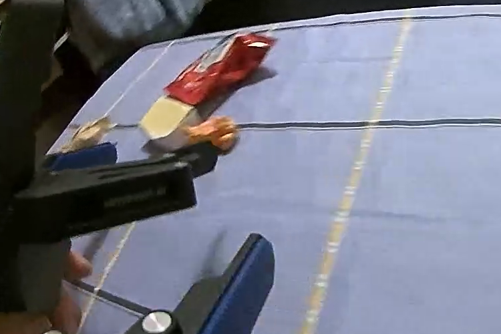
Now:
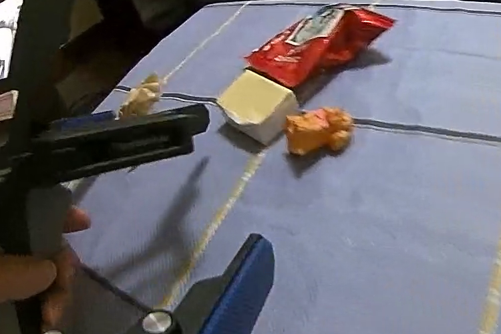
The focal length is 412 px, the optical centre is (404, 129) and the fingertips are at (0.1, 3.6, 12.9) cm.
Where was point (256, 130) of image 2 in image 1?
[166, 142]
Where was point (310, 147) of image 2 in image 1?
[206, 150]
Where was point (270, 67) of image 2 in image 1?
[181, 92]
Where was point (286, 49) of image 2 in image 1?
[194, 76]
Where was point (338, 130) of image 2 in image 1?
[225, 133]
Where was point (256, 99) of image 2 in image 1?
[166, 119]
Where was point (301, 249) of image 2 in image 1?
[197, 229]
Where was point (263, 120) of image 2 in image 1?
[170, 133]
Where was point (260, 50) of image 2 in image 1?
[176, 80]
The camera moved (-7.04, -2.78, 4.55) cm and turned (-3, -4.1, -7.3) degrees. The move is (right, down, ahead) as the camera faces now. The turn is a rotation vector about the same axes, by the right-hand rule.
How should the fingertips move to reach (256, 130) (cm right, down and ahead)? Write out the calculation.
Match in image 1: (166, 142)
Lens distortion: too large to triangulate
Estimated depth ~ 25.4 cm
Right of the camera ~ -9.6 cm
Down from the camera ~ 0.1 cm
Offset = (right, down, depth) - fingertips = (-9.6, 0.1, 25.4) - (0.1, 3.6, 12.9) = (-9.7, -3.5, 12.5) cm
If I closed now, would that point be between the fingertips? no
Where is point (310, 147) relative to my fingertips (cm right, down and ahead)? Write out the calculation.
Match in image 1: (206, 150)
Lens distortion: too large to triangulate
Estimated depth ~ 24.4 cm
Right of the camera = (x - centre x) * depth / focal length = (310 - 404) * 24.4 / 412 = -5.6 cm
Down from the camera = (y - centre y) * depth / focal length = (147 - 129) * 24.4 / 412 = 1.1 cm
Offset = (right, down, depth) - fingertips = (-5.6, 1.1, 24.4) - (0.1, 3.6, 12.9) = (-5.7, -2.5, 11.5) cm
If I closed now, would that point be between the fingertips? no
